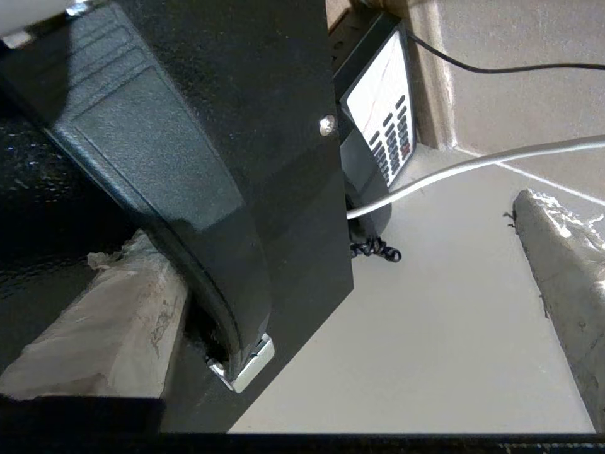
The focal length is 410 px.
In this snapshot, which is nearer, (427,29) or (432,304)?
(427,29)

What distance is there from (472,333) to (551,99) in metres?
0.24

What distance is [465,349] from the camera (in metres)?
0.42

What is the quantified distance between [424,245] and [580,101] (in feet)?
0.74

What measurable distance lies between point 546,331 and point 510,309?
0.128 ft

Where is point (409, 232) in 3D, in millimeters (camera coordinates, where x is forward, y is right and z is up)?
(492, 132, -8)

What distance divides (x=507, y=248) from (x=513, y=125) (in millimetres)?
144

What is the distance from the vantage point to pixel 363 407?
437 mm

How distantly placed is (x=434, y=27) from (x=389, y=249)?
24.9 cm

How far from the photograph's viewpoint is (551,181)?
0.41 meters

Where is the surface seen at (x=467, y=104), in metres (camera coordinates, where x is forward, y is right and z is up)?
(0.380, 0.158, 0.117)

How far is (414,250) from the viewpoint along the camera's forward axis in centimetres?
48.1

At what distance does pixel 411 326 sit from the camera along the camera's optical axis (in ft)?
1.47

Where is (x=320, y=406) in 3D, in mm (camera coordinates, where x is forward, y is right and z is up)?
(455, 21, -202)

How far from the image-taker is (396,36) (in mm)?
347

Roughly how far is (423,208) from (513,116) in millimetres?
165

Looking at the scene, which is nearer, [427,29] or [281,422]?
[427,29]

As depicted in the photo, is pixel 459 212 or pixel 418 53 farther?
pixel 459 212

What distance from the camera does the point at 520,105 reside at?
34.1cm

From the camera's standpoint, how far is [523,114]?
13.74 inches

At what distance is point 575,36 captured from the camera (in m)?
0.26
